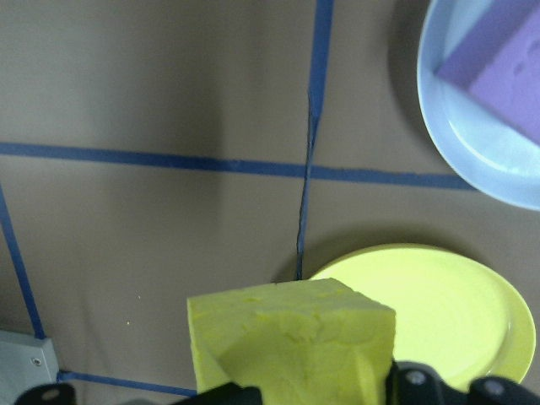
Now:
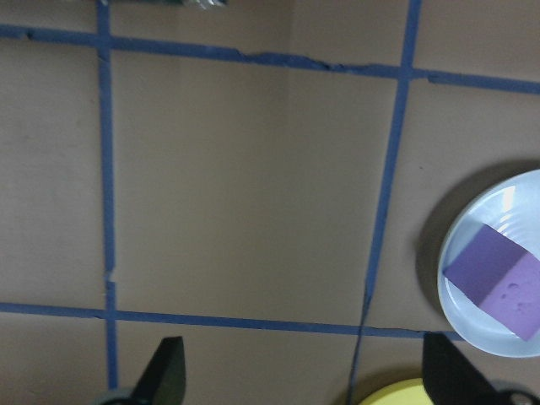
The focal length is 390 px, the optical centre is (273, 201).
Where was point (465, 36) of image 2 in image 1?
out of view
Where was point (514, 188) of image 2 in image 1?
out of view
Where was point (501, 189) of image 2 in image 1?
out of view
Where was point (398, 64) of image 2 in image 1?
out of view
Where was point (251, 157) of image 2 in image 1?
out of view
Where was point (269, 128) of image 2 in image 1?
out of view
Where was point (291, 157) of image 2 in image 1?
out of view
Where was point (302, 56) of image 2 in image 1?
out of view
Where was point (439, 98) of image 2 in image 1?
out of view
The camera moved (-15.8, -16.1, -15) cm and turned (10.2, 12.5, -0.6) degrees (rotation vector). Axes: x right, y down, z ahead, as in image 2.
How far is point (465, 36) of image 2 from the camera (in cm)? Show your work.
In image 1: out of view, so can't triangulate
Depth by eye ≈ 32.5 cm
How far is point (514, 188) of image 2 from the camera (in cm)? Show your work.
In image 1: out of view, so can't triangulate
Depth by eye ≈ 36.4 cm
